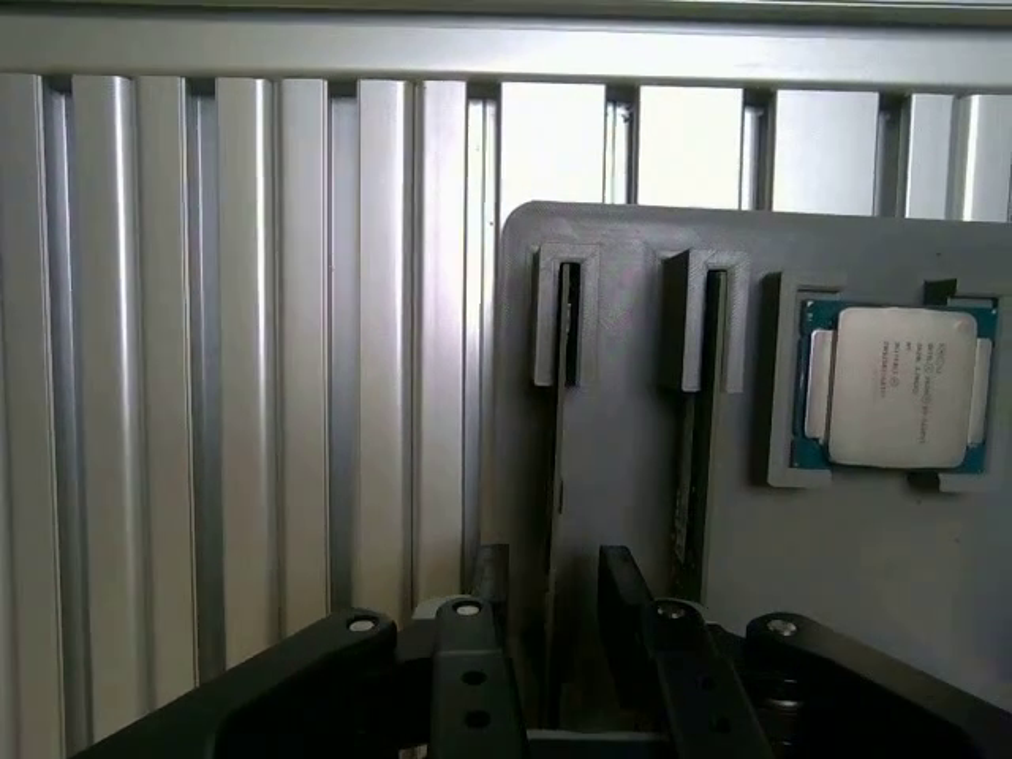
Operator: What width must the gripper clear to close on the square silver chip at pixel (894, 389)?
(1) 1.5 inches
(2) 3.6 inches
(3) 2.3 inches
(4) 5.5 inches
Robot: 1
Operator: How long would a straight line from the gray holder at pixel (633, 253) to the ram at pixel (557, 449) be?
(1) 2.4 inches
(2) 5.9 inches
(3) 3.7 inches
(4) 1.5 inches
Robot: 1
